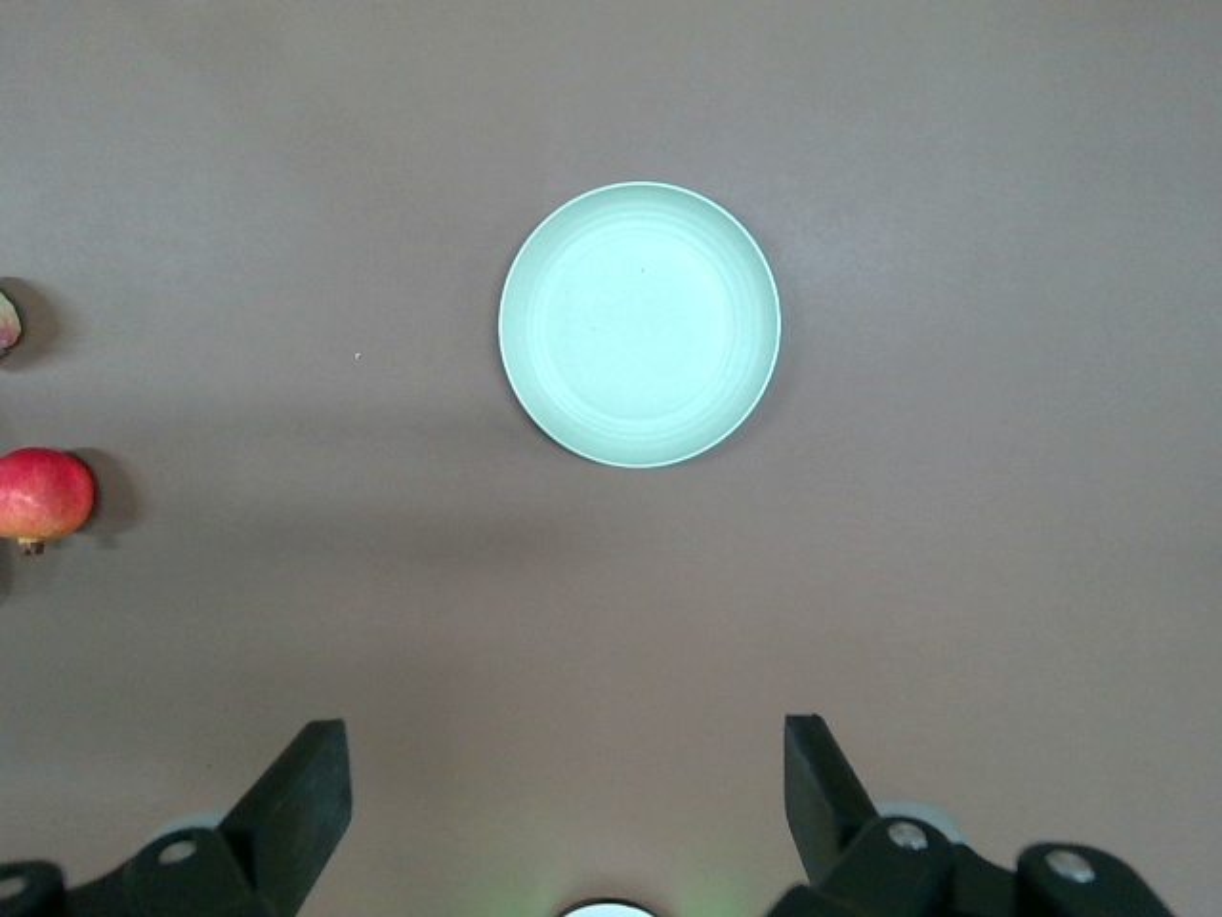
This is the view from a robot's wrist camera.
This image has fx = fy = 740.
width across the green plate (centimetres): 22.9
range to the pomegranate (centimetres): 58.8
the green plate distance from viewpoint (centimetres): 60.5
